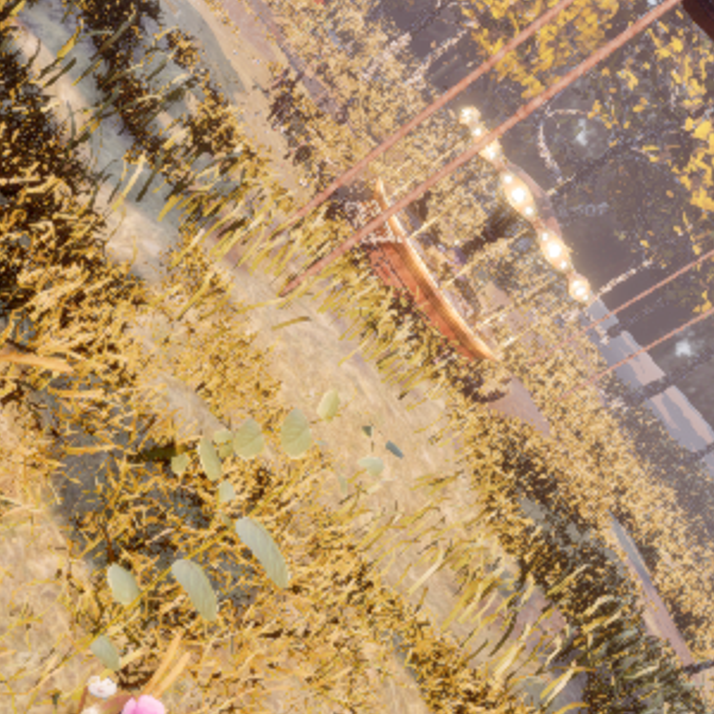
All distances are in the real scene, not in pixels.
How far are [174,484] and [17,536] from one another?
1.57 m

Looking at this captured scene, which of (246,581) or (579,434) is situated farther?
(579,434)

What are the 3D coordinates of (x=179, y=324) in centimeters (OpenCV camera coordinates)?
(-280, -44, 1176)

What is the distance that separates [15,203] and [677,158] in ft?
166

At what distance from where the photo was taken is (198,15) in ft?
80.7

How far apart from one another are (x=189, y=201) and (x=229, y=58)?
12.4 metres

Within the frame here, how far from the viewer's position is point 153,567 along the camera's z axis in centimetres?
608

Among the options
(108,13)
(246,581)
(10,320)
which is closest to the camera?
(10,320)

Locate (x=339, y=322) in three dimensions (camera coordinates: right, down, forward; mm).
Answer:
(-462, -650, 16746)

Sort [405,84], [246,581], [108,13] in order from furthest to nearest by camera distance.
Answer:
[405,84]
[108,13]
[246,581]

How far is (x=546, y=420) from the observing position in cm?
3174

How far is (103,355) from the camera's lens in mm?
6818

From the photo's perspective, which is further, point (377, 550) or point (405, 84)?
point (405, 84)

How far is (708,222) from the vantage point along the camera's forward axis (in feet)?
182

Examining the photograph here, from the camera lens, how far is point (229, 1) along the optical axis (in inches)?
1184

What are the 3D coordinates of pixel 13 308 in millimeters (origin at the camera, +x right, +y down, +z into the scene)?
(-2779, -365, 5990)

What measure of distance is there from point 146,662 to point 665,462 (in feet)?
231

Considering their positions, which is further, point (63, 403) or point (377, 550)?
point (377, 550)

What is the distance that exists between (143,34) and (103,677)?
57.2ft

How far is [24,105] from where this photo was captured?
460 inches

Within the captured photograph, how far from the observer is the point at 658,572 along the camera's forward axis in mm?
30446

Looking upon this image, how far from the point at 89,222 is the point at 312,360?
472 cm

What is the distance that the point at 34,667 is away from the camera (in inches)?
184
